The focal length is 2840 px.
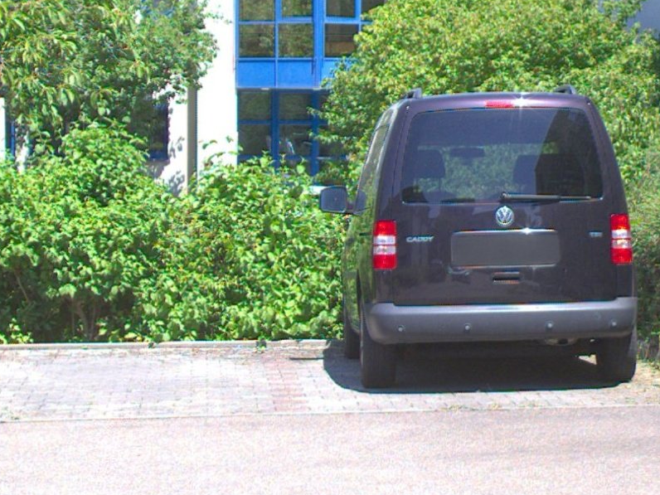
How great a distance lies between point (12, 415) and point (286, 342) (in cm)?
500

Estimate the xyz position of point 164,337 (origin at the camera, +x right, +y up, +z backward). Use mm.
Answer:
(-1254, -674, -21628)

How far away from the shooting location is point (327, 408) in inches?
658

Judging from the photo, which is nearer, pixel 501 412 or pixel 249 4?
pixel 501 412

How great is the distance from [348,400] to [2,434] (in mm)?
2438

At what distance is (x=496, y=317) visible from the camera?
677 inches

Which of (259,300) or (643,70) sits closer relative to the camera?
(259,300)

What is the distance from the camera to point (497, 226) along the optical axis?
17.3 metres

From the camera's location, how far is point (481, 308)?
17.2 meters

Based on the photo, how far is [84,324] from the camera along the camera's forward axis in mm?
22169

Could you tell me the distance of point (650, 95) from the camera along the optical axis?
2326 centimetres

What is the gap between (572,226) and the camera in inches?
681

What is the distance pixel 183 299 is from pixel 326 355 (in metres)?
1.37

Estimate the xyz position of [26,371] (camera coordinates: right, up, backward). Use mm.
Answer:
(-2092, -851, -19667)

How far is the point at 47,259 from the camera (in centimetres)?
2133

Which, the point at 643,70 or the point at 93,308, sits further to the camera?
the point at 643,70

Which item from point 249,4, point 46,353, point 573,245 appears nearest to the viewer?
point 573,245

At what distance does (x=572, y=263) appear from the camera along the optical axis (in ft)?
56.6

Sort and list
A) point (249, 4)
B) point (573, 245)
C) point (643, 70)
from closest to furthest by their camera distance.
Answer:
1. point (573, 245)
2. point (643, 70)
3. point (249, 4)

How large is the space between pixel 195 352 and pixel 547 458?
7.21 meters

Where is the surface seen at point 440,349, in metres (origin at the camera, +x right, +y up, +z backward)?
(0.70, -0.64, -17.92)

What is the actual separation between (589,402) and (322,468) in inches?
126

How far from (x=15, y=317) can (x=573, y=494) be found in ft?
31.6
